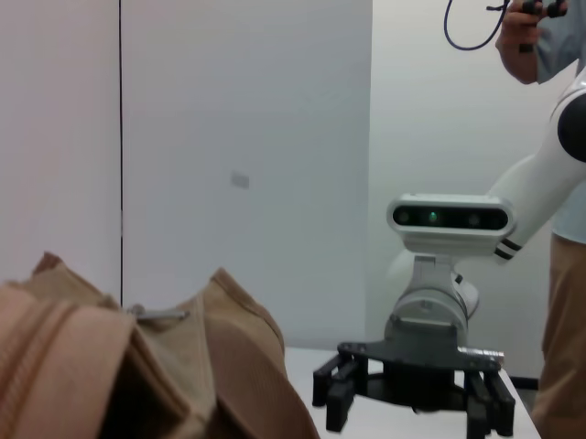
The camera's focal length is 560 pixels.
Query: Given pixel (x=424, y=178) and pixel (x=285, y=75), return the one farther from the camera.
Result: pixel (x=424, y=178)
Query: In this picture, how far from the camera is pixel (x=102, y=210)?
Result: 33 inches
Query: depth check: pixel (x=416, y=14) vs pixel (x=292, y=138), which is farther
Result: pixel (x=416, y=14)
